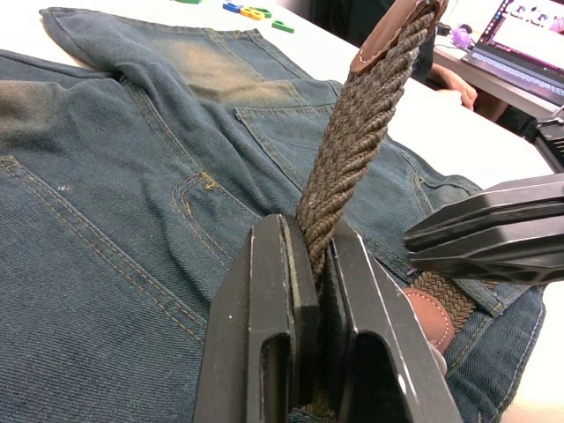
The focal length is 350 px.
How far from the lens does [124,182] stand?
0.21 metres

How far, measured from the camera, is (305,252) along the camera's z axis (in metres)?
0.07

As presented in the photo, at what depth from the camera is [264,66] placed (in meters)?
0.44

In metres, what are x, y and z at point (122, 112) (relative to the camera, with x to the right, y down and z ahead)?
(-0.114, -0.071, 0.253)

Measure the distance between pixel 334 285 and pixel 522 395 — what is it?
0.646ft

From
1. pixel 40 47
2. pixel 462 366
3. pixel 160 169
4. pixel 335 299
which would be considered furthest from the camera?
pixel 40 47

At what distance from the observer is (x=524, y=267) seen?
11.7 cm

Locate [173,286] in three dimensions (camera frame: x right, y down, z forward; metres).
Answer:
(-0.051, 0.037, 0.166)

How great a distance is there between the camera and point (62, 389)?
0.405ft

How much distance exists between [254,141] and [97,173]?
0.398 ft

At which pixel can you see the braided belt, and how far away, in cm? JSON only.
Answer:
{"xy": [352, 141], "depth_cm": 7.5}

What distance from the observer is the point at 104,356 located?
0.14 metres

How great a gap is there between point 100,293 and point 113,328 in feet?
0.06

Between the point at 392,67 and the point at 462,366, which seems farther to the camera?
the point at 462,366

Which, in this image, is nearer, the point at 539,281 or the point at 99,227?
the point at 539,281

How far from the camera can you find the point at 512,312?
0.21 m

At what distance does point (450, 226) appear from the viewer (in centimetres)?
12.9

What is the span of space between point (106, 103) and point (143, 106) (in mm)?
26
